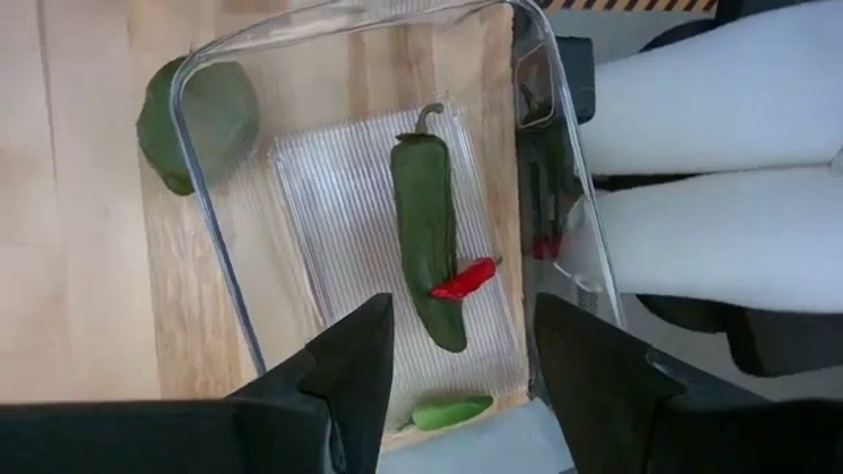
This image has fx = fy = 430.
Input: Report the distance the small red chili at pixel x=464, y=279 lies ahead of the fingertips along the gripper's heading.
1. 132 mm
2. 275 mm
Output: 1.
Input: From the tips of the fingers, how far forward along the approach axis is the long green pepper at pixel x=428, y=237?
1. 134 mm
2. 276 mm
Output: 1.
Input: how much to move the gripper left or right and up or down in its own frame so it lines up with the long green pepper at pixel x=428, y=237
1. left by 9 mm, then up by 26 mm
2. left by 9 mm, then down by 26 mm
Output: 2.
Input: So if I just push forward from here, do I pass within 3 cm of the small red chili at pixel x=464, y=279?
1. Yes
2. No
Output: 2.
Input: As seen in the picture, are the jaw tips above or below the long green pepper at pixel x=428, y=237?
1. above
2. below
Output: 2.
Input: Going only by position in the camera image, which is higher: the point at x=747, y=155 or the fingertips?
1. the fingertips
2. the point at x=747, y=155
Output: 2.
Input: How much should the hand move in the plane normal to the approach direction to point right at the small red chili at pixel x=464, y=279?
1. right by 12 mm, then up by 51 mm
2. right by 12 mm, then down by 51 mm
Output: 2.
